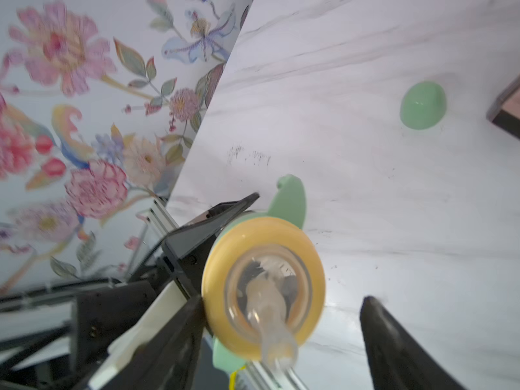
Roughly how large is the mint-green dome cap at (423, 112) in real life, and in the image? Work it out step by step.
Physical span ≈ 6.5 cm
Opposite edges: (423, 81), (423, 129)
Apparent span = 129 - 81 = 48 px
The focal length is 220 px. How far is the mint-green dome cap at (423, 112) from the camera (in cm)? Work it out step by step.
Depth = focal length · physical span / apparent span = 220 · 6.5 / 48 = 29.8 cm
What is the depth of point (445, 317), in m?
0.29
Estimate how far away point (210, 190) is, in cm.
57.0
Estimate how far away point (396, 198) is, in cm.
33.9
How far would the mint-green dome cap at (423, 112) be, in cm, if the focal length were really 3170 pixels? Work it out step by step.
Depth = focal length · physical span / apparent span = 3170 · 6.5 / 48 = 429.3 cm
